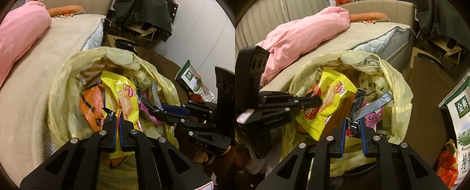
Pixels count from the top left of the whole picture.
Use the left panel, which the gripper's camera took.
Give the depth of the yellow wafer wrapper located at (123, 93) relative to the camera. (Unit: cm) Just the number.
13.6
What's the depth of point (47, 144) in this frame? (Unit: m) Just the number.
0.063
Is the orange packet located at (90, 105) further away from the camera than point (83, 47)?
No
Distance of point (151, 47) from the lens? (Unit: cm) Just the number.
144.1
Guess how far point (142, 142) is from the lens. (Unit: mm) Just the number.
62
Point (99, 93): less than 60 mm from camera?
No
